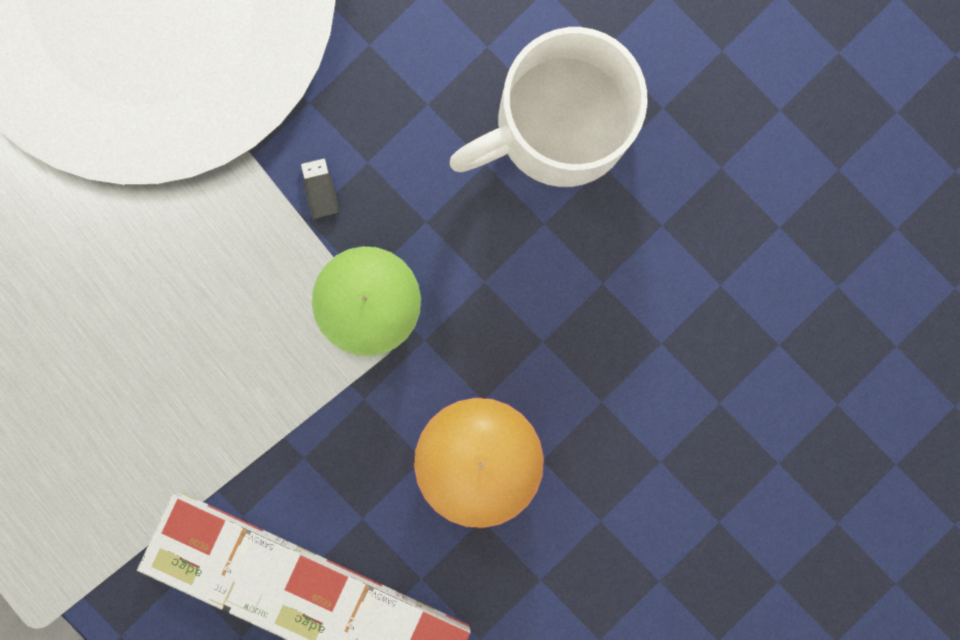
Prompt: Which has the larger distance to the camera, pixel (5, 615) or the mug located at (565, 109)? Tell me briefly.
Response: I'd go with pixel (5, 615).

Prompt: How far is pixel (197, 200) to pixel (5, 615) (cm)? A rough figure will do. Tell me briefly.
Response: Straight line: 80 cm.

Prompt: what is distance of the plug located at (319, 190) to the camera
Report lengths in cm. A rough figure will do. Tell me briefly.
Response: Roughly 113 cm.

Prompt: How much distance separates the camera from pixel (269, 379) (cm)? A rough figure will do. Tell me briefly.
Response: About 114 cm from the camera.

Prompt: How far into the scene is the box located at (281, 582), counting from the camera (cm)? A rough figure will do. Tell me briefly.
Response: Roughly 109 cm.

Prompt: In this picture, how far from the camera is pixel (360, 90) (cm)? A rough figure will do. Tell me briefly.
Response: Roughly 115 cm from the viewpoint.

